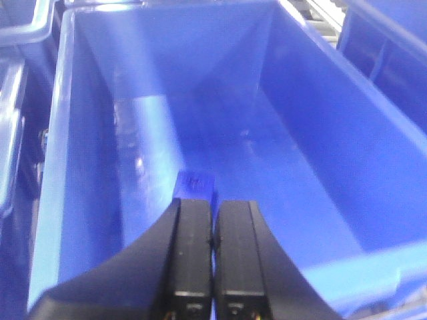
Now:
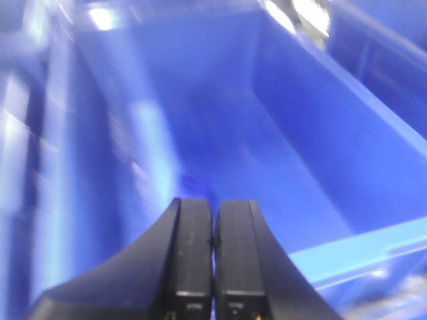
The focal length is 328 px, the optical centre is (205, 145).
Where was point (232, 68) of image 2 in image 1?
[241, 63]
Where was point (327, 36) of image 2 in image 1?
[341, 33]
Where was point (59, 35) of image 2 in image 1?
[63, 20]
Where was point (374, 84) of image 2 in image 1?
[388, 87]
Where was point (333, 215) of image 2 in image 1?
[339, 222]
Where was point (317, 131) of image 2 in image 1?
[328, 133]
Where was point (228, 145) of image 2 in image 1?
[233, 142]
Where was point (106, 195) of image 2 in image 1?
[105, 189]
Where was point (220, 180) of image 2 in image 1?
[223, 179]
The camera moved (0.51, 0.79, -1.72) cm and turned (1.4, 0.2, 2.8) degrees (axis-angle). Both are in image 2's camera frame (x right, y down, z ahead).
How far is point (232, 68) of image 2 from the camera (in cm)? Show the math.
Same point in image 1: (241, 63)
Lens distortion: small
With the camera's turn undone = (241, 63) rotated by (-1.4, -0.2, -2.8) degrees = (236, 70)
Disparity in x = 236 - 232 = 4 px, too small to triangulate
Depth ≈ 63.4 cm
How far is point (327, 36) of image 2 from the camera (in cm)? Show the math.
Same point in image 1: (341, 33)
Lens distortion: small
With the camera's turn undone = (341, 33) rotated by (-1.4, -0.2, -2.8) degrees = (333, 36)
Disparity in x = 333 - 327 = 6 px, too small to triangulate
Depth ≈ 64.0 cm
